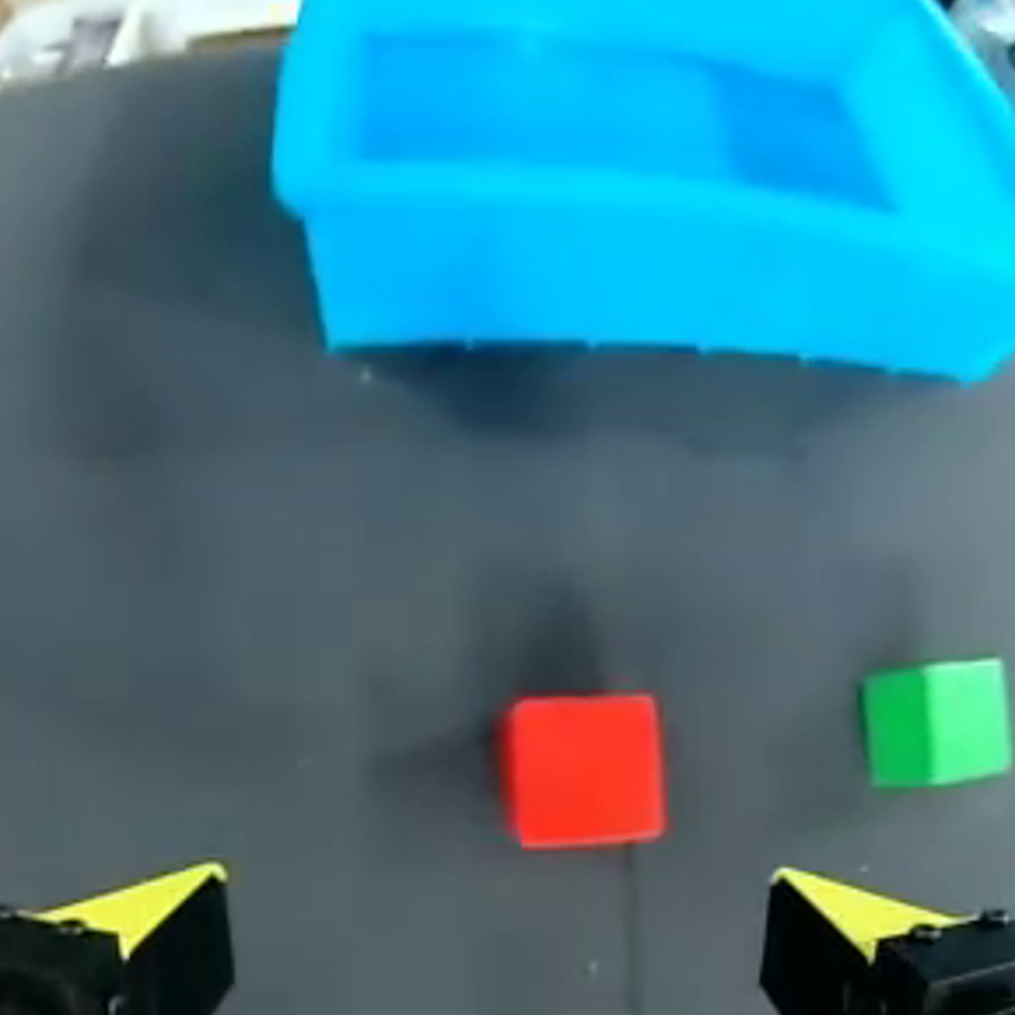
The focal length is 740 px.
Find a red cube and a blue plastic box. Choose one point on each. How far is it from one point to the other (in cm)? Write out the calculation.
Red cube: at (586, 764), depth ≈ 14.6 cm
Blue plastic box: at (659, 148), depth ≈ 21.9 cm
Offset in the image plane ≈ 19.7 cm
Depth offset = 21.9 - 14.6 = 7.3 cm
Straight-line distance = √(offset in the image plane² + depth offset²) = √(19.7² + 7.3²) = 21.0 cm
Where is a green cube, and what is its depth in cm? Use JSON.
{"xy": [936, 722], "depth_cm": 15.8}
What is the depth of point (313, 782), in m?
0.168
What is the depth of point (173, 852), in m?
0.161
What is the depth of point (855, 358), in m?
0.206
